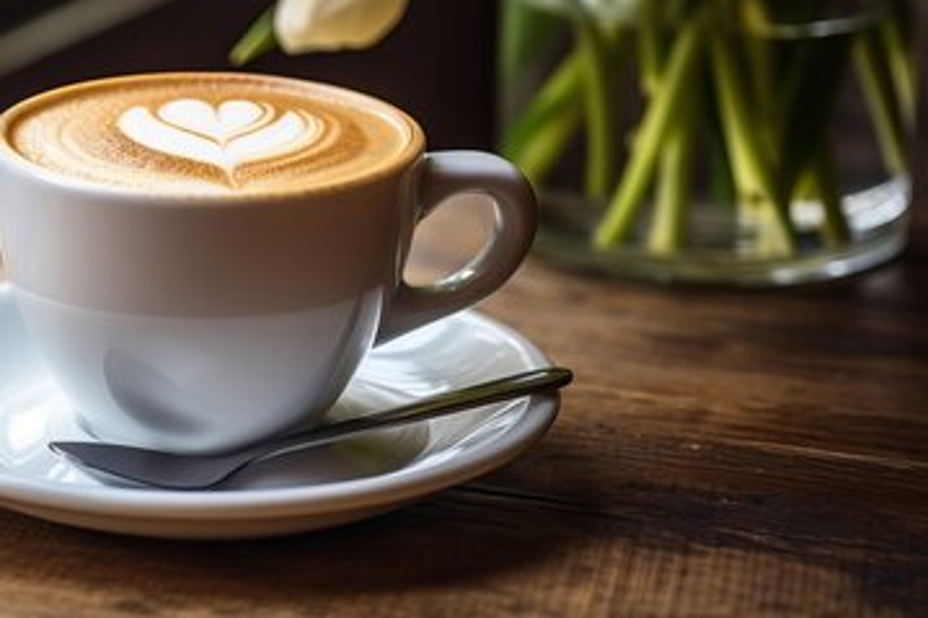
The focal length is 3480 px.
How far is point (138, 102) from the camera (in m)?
0.80
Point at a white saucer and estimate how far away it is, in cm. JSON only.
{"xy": [11, 415], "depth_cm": 80.2}
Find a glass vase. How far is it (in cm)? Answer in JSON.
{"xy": [722, 81], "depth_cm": 93.5}
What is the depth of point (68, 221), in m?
0.74
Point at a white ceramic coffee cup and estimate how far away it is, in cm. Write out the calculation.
Pixel: (233, 288)
Edges: (21, 314), (528, 246)
Span in the image = √((528 - 21)² + (314 - 246)²) = 512 px
True span ≈ 10.9 cm
Distance from the camera = focal length · true span / span in the image = 3480 · 10.9 / 512 = 74.1 cm
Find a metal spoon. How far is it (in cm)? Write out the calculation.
Pixel: (301, 440)
Edges: (47, 446), (569, 378)
Span in the image = √((569 - 47)² + (446 - 378)²) = 526 px
True span ≈ 11.5 cm
Distance from the camera = focal length · true span / span in the image = 3480 · 11.5 / 526 = 76.1 cm
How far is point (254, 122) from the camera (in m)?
0.78
